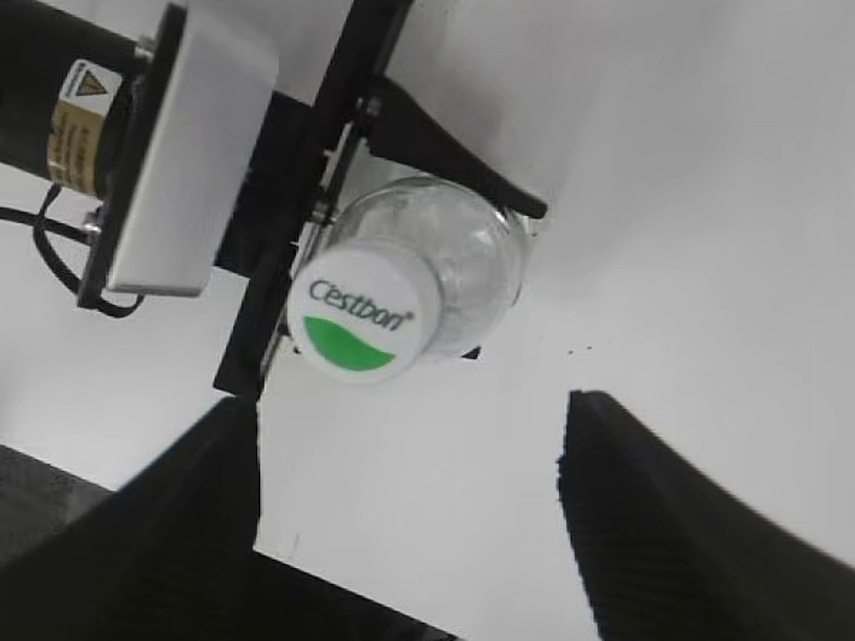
Tell me whether the cap near 362,311 is left or right of the end effector. left
Looking at the wrist camera feed, what's the up/down separation between the cap near 362,311 and the gripper's pointing line? Measure in cm. Use signs: + is down. -0.8
With 7 cm more along my pointing direction, would I still be short of the cap near 362,311? no
